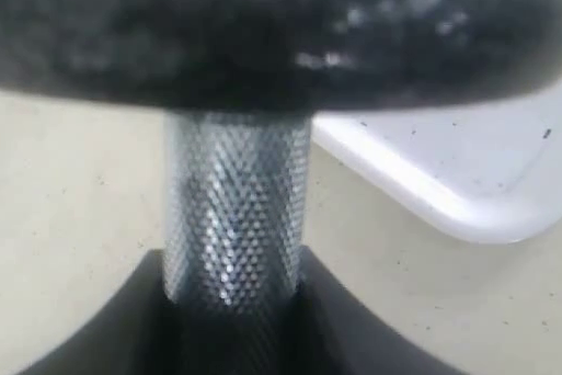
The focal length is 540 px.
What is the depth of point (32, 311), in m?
0.258
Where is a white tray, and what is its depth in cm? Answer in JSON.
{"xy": [485, 170], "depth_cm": 22.4}
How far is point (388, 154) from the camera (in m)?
0.238
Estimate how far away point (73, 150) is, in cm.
28.8
